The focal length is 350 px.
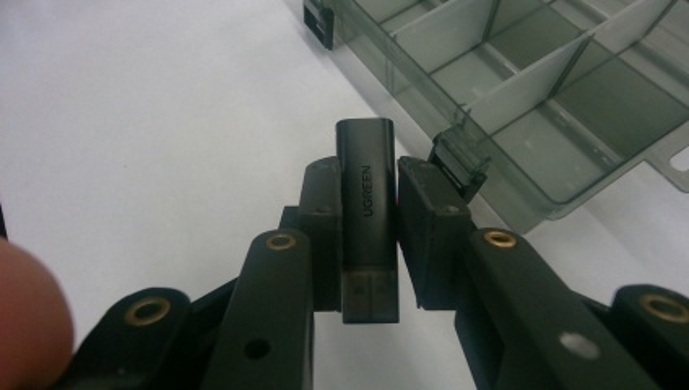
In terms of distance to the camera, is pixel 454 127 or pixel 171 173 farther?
pixel 171 173

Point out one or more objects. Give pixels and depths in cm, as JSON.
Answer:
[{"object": "small black adapter", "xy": [368, 208], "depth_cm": 10.3}]

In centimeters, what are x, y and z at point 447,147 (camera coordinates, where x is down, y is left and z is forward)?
(-1.9, -4.2, 14.4)

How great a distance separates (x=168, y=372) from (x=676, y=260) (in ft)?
0.615

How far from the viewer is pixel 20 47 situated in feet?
0.781

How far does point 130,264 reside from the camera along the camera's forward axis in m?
0.170

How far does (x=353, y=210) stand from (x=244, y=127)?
4.51 inches

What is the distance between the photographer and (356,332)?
0.147m

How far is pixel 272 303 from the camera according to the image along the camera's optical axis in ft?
0.192

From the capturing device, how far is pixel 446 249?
0.079 metres

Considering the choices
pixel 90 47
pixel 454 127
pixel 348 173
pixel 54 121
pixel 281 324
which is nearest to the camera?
pixel 281 324

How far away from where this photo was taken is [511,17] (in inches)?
6.69

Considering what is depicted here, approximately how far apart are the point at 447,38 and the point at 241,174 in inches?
4.91

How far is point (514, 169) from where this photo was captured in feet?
0.406

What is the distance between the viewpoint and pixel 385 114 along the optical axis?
0.187m

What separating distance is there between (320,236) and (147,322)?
0.122 feet

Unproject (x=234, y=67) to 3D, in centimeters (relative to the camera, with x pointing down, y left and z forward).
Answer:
(-7.6, 6.5, 21.1)

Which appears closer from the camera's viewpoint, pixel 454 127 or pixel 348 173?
pixel 348 173
